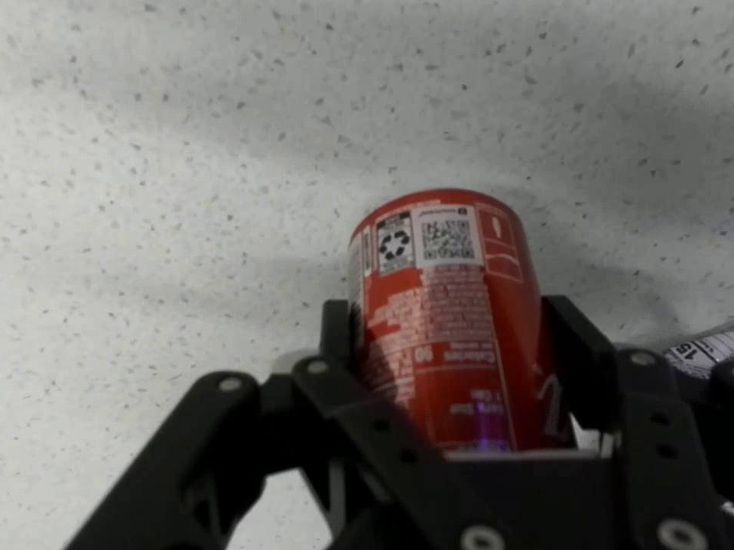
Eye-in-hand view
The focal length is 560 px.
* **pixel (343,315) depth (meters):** 0.158
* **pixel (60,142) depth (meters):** 0.182
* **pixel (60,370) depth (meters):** 0.238
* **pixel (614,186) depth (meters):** 0.209
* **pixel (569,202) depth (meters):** 0.211
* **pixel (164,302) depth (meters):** 0.222
